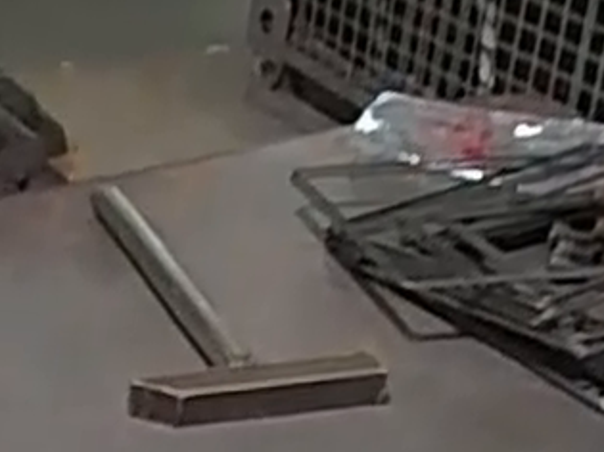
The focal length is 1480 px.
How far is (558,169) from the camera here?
96.8cm

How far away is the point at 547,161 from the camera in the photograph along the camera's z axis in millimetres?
985

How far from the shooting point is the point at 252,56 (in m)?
2.780

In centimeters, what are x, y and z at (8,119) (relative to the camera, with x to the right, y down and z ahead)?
(-42.8, -15.5, 214.8)

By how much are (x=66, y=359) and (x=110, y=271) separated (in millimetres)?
105

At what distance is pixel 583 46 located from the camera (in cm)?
210.1

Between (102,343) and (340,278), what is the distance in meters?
0.170

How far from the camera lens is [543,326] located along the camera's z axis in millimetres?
754

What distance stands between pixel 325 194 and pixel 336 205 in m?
0.016

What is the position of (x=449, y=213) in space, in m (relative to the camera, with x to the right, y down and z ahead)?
(0.089, -0.007, 0.902)

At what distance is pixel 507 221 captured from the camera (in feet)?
2.939

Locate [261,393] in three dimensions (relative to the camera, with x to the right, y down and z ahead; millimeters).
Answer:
(-19, 80, 697)

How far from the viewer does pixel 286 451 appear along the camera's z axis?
26.80 inches

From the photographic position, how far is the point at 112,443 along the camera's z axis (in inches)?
26.82

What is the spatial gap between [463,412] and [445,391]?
0.022 meters

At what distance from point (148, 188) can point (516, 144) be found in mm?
254

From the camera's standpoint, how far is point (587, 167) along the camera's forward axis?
953 mm
